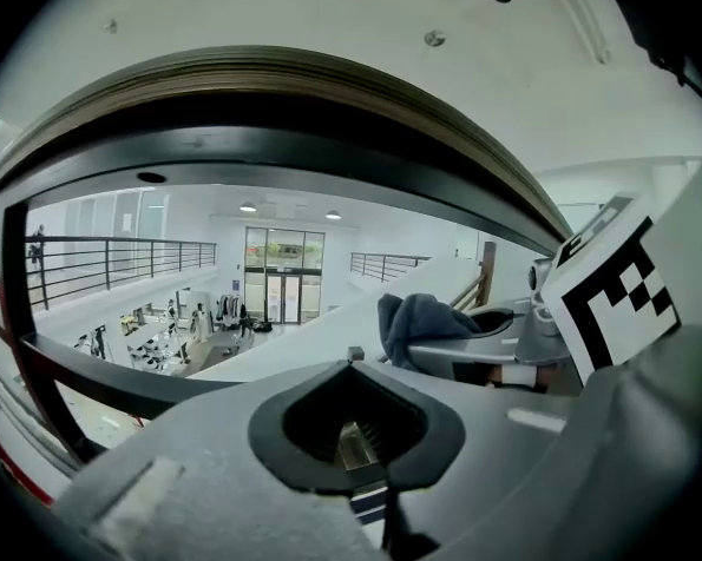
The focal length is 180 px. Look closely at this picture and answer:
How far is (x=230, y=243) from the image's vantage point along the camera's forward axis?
6.361 meters

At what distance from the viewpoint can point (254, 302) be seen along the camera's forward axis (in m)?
7.241

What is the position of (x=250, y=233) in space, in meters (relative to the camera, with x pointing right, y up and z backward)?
(-4.192, 1.943, -6.749)

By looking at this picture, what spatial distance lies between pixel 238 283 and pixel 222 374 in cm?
632.4

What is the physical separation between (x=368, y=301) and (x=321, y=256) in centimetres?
636.7

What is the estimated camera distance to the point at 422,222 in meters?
3.832

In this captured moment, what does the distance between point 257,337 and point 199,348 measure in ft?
7.159

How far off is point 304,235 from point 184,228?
14.975ft

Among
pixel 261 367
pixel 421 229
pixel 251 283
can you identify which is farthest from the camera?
pixel 251 283

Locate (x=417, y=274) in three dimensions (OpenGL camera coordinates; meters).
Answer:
(0.747, 0.072, -1.955)

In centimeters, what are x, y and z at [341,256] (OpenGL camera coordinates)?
(-42.3, 109.6, -799.9)

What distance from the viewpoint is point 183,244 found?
12.935 feet

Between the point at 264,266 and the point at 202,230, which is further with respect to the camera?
the point at 264,266

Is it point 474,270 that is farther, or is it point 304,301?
point 304,301

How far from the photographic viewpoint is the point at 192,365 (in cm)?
402.0

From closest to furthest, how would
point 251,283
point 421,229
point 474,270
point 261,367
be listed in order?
point 261,367, point 474,270, point 421,229, point 251,283

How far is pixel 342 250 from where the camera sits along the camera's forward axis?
7.972 meters

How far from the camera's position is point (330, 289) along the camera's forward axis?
8118mm

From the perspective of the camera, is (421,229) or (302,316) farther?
(302,316)

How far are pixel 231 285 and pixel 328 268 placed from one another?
424.5 cm

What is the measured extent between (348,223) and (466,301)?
6.131m

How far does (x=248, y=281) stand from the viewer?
7.028 m

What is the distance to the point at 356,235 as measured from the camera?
7.785 meters
